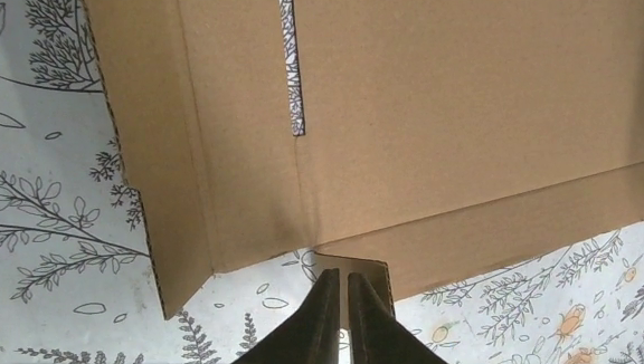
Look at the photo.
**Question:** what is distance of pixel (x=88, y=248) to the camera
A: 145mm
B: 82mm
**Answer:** A

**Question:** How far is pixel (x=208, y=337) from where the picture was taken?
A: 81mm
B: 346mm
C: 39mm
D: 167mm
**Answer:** D

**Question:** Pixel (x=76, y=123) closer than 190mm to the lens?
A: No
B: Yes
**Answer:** B

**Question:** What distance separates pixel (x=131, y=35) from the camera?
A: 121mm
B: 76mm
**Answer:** A

